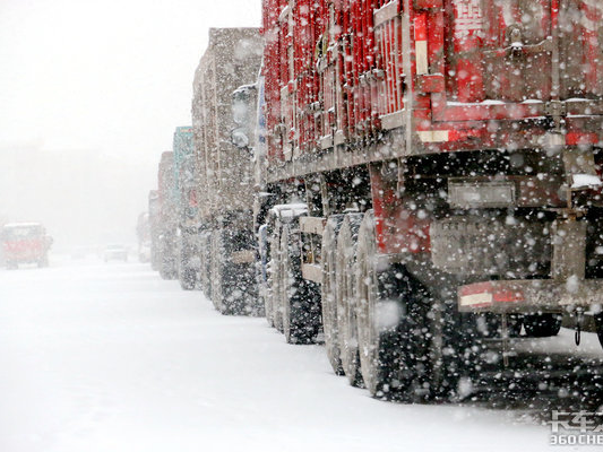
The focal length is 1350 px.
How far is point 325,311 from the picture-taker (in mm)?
12436

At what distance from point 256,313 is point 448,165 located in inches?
509

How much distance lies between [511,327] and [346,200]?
2.92 m

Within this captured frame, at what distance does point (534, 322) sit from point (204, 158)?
473 inches

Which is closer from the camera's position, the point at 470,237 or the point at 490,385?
the point at 470,237

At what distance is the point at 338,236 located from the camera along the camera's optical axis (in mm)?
11154

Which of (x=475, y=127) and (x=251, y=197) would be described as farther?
(x=251, y=197)

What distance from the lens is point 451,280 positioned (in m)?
9.27

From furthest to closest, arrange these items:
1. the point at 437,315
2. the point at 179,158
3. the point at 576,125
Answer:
the point at 179,158
the point at 437,315
the point at 576,125

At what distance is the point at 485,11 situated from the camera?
26.7 feet

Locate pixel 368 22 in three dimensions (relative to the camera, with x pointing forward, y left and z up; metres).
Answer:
(9.47, -0.47, 1.43)

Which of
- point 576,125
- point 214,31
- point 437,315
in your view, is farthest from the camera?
point 214,31

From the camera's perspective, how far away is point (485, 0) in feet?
26.7

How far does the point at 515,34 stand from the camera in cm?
802

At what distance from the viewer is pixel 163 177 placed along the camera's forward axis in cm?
4328

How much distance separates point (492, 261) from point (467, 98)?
1039 mm

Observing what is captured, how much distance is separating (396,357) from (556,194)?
6.31 feet

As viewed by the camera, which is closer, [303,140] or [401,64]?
[401,64]

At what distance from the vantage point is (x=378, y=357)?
9567mm

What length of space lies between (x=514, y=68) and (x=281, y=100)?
718 centimetres

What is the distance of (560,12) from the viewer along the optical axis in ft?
26.5

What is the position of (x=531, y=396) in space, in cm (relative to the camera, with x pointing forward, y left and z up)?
(1039, -177, -131)

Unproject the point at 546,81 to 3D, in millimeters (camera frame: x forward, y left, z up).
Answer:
(8052, -1468, 863)
